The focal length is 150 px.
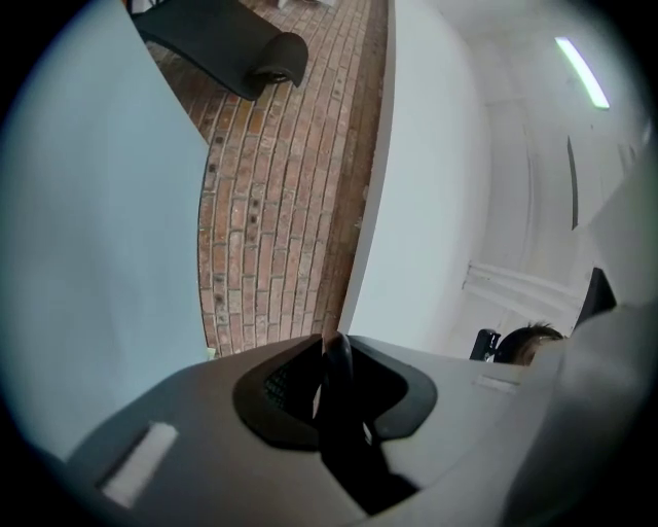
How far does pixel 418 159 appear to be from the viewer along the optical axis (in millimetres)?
615

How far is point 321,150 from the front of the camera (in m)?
0.575

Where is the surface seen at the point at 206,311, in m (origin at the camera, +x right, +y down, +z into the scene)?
(-0.526, 0.212, 0.555)

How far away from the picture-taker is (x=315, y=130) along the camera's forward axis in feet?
1.759

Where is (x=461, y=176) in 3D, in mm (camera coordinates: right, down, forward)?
(918, -594, 800)

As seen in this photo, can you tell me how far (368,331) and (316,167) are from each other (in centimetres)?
84.4

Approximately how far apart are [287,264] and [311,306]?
0.843ft

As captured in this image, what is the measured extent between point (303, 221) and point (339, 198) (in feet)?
0.650

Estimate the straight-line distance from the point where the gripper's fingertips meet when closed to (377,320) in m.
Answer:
0.775

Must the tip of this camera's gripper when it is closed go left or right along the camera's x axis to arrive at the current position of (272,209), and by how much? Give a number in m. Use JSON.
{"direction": "left", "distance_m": 0.223}

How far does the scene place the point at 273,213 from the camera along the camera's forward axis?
22.69 inches

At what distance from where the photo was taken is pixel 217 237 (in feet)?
1.672

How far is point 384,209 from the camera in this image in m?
0.611

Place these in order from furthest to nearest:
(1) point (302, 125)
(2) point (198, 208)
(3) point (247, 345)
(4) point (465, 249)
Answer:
(4) point (465, 249) → (3) point (247, 345) → (1) point (302, 125) → (2) point (198, 208)

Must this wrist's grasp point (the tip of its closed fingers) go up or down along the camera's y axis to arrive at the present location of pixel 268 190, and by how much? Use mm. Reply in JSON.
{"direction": "up", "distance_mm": 327}

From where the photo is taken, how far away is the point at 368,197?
66.6 cm

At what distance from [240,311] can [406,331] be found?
104.5 cm

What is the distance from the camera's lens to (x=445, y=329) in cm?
137.6

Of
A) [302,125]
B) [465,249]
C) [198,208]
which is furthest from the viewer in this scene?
[465,249]

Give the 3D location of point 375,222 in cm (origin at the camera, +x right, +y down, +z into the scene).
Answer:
(19.7, -16.4, 62.0)

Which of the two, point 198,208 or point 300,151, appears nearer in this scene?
point 198,208

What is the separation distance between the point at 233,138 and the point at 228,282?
1.836 feet

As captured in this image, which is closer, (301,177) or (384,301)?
(301,177)

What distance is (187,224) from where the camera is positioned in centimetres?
39.3

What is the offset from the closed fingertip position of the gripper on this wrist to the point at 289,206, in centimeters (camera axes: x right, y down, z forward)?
(-16.3, -27.8, 48.3)

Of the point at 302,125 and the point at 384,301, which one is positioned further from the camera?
the point at 384,301

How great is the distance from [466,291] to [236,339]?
1.992 meters
